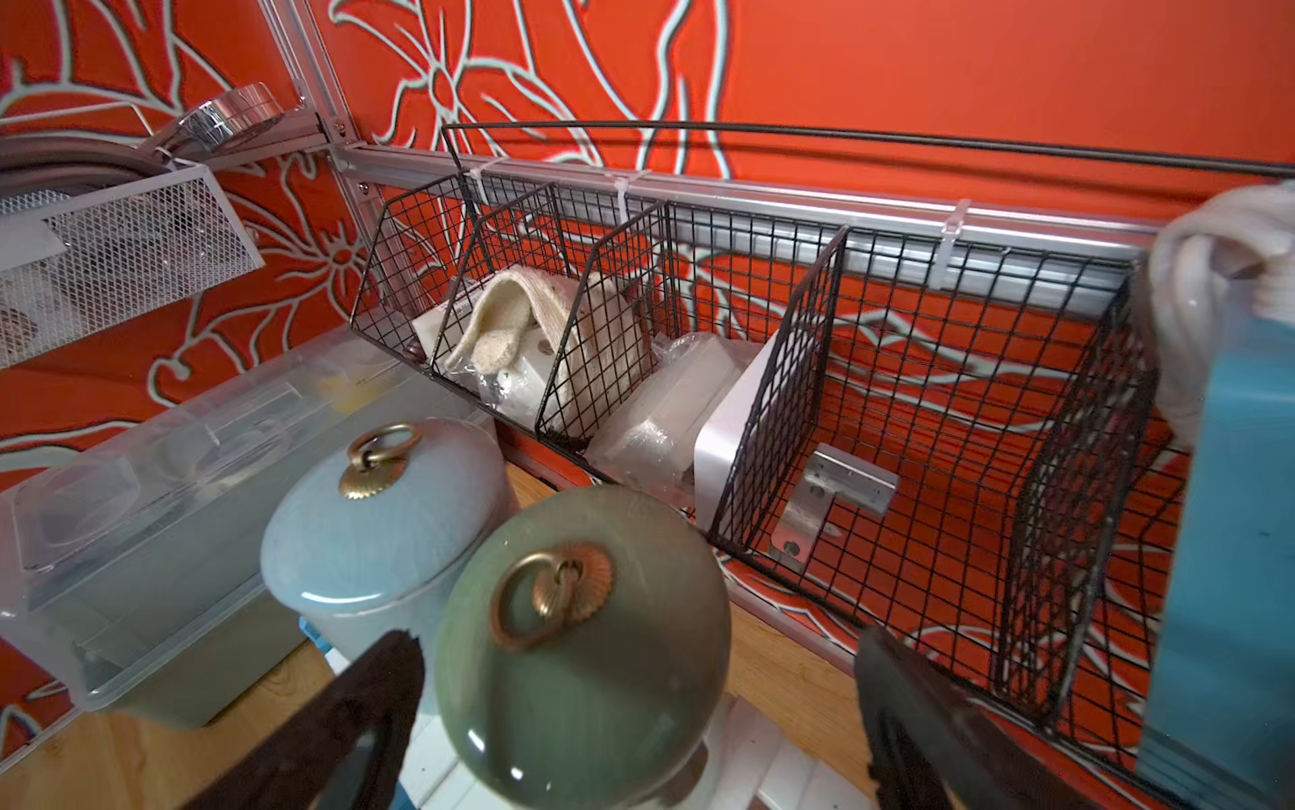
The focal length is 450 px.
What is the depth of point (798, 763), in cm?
16.7
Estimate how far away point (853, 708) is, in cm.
41.3
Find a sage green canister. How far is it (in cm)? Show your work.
Location: (582, 653)
Edges: (444, 618), (724, 679)
Size in pixels = √((724 − 444)² + (679 − 618)²) = 287 px
Physical size ≈ 7.4 cm
Depth = focal length × physical size ÷ size in pixels = 450 × 7.4 ÷ 287 = 11.6 cm
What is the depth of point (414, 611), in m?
0.139
